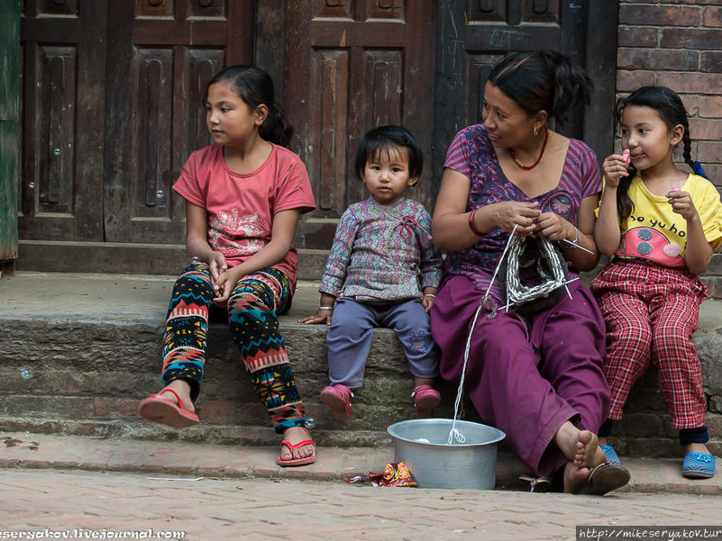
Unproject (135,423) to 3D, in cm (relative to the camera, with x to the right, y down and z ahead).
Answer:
(-89, 60, 374)

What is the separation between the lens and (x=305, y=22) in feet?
16.1

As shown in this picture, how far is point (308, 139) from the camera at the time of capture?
4.99m

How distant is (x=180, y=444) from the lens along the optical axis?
3716mm

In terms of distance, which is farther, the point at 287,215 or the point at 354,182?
the point at 354,182

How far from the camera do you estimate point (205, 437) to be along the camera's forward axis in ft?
12.2

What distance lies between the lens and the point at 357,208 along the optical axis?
3824mm

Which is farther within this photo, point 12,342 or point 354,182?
point 354,182

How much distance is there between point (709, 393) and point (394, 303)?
1.27 meters

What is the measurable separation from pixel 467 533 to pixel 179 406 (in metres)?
1.07

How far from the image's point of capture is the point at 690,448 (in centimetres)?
347

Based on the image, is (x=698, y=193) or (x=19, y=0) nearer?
(x=698, y=193)

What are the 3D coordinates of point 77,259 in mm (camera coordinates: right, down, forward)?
(-1498, -57, 5006)

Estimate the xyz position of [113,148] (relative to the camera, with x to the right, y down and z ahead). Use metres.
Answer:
(-1.32, -0.65, 5.06)

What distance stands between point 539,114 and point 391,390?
1.20 m

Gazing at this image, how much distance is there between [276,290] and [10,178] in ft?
6.25

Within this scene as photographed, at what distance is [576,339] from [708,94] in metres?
1.83

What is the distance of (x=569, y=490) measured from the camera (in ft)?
10.1

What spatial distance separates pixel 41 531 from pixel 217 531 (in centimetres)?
47

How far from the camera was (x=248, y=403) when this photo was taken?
3728 mm

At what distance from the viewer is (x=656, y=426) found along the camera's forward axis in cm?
367
